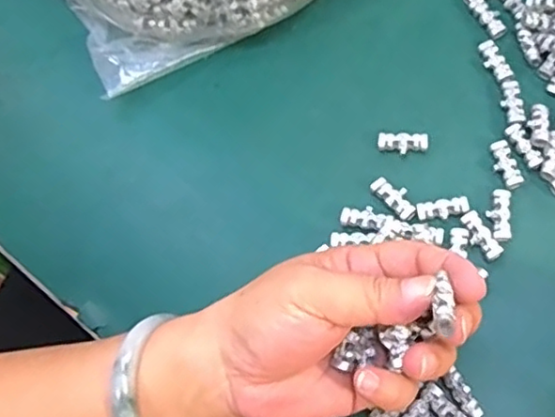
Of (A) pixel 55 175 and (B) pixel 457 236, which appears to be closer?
(B) pixel 457 236

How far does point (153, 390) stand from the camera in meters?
0.269

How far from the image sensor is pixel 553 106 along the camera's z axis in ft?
1.163

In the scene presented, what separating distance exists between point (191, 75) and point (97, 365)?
203mm

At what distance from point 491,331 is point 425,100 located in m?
0.150

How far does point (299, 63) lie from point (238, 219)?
11.5 centimetres

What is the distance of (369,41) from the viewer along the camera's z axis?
1.335ft

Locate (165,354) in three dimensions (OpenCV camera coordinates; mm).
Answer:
(-45, 63, 273)

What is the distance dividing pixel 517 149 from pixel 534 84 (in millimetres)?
50

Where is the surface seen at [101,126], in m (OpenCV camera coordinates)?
(-0.103, -0.050, 0.409)

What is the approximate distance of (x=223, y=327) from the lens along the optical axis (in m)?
0.268

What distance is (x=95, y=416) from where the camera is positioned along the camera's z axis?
27.4 cm

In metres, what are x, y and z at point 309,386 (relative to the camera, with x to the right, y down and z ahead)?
(0.015, 0.077, 0.265)

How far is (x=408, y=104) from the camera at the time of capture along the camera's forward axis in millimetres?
379

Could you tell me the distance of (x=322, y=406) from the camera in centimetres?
26.9

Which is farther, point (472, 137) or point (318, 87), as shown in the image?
point (318, 87)

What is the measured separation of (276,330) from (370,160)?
0.504ft

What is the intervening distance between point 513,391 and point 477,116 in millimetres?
165

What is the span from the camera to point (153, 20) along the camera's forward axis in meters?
0.402

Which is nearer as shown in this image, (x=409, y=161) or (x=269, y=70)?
(x=409, y=161)

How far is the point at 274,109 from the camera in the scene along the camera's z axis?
1.288 ft
